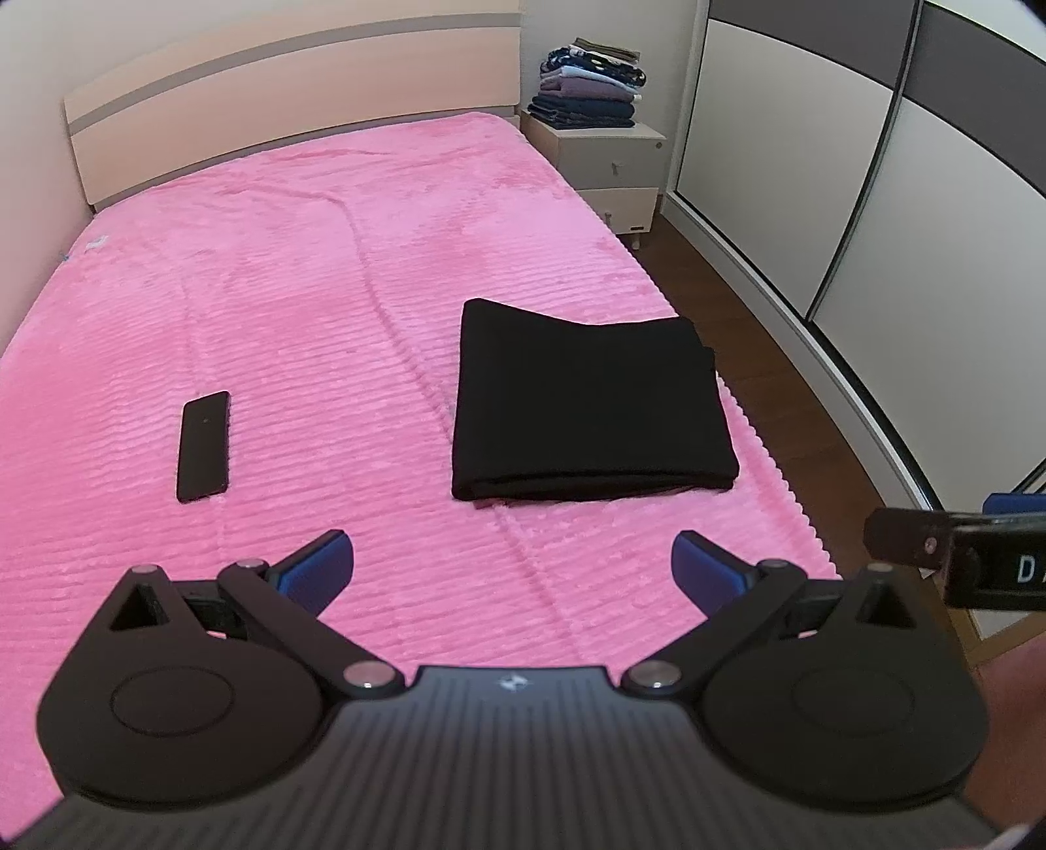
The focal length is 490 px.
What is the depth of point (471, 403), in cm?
57.2
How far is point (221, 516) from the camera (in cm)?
49.4
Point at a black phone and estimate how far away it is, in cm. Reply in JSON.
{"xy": [204, 446], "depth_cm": 54.2}
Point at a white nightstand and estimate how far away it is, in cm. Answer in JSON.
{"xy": [607, 170], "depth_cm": 139.6}
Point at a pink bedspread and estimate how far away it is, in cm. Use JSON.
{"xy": [293, 312], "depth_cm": 71.0}
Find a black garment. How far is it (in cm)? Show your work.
Position in the image: (589, 399)
Opposite edges: (457, 400), (721, 403)
Apparent span = √((721 - 457)² + (403 - 400)²) = 264 px
True span ≈ 32.7 cm
Distance from the camera = focal length × true span / apparent span = 490 × 32.7 / 264 = 60.7 cm
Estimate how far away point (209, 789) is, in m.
0.034
